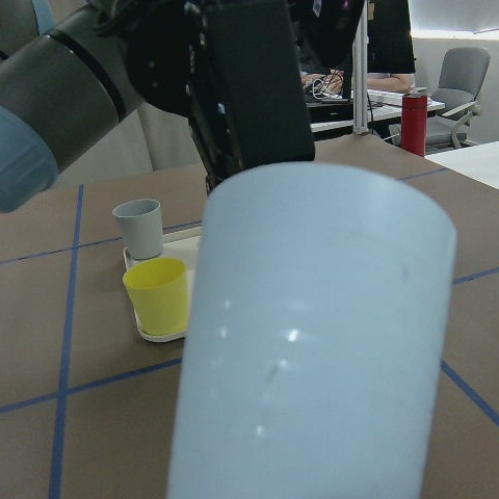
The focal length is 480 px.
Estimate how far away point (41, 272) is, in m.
0.805
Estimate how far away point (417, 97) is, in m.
1.222
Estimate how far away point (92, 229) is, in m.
0.952
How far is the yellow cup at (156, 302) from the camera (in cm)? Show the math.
True size ~ 9.7 cm
Edge pixels: (153, 259), (159, 335)
Apparent size = sqrt((159 - 153)**2 + (335 - 259)**2) = 76 px
Distance = focal length * true size / apparent size = 480 * 9.7 / 76 = 61.3 cm
